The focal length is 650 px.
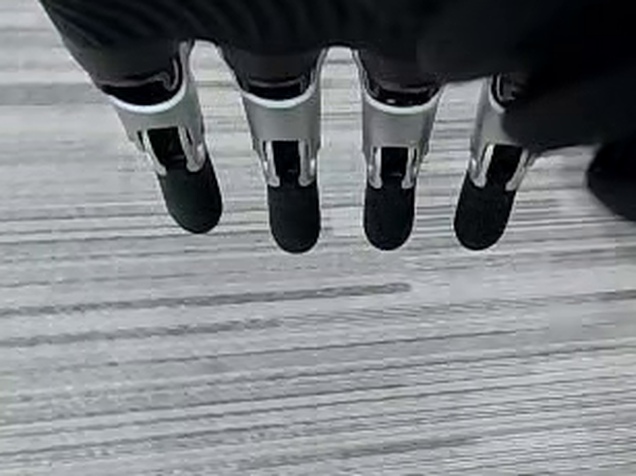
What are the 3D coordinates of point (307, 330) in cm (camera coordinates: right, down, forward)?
(-1.0, 8.8, 61.6)

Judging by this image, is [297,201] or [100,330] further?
[100,330]

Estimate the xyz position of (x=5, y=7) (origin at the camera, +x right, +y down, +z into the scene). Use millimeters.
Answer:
(-358, -256, 826)

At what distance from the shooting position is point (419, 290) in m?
0.65

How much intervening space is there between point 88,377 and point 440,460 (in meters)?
0.32

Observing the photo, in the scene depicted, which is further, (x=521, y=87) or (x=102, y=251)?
(x=102, y=251)

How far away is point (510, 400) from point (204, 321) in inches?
11.81

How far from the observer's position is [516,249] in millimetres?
693

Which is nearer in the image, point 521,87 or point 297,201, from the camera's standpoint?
point 521,87

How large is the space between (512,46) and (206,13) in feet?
0.13

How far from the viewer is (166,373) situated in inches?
22.75

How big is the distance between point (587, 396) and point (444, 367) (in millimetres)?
140

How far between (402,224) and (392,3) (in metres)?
0.12

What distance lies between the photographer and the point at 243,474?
0.53 meters

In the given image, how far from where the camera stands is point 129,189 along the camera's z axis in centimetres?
69.3

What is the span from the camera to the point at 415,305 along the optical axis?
643 mm

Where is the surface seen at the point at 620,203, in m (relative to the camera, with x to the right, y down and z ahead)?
(0.044, -0.005, 0.096)

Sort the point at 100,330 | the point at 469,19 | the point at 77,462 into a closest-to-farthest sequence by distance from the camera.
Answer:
1. the point at 469,19
2. the point at 77,462
3. the point at 100,330

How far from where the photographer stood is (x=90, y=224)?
2.176 feet

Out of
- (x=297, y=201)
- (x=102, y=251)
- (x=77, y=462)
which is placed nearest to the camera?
(x=297, y=201)

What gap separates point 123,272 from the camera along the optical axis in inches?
25.02

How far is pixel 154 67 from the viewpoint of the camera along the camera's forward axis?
0.370ft

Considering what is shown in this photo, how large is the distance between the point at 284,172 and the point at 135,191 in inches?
21.44
